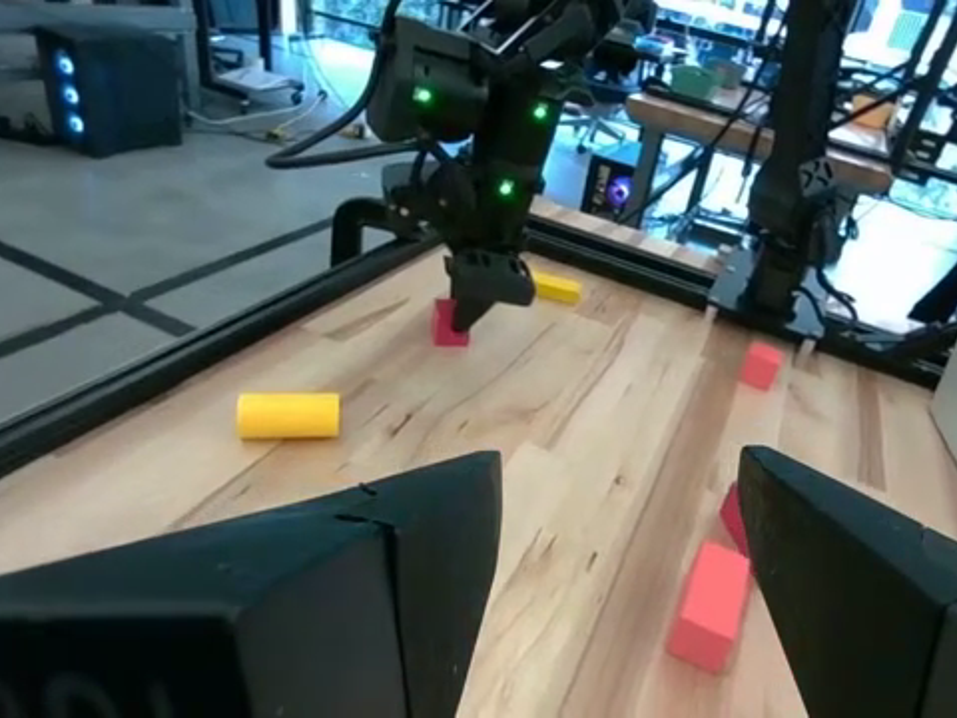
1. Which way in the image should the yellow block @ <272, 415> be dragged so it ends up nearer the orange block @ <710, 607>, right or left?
right
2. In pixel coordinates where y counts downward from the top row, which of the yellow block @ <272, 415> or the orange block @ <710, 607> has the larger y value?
the orange block
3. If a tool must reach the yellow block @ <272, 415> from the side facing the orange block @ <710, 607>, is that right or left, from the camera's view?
right
